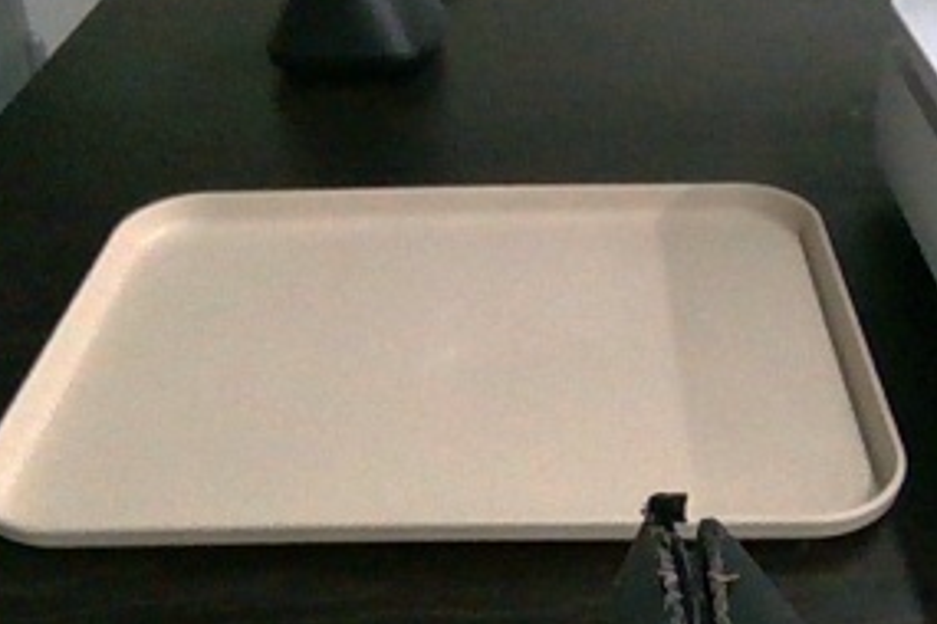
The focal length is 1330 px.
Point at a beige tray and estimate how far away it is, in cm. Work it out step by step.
Pixel: (409, 359)
Opposite edges: (35, 369), (867, 358)
Size in pixels = √((867 − 35)² + (369 − 358)²) = 832 px
True size ≈ 29.8 cm
Depth = focal length × true size / size in pixels = 1330 × 29.8 / 832 = 47.6 cm
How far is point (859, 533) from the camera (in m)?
0.405
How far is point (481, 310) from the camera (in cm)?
52.1
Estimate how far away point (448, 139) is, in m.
0.660
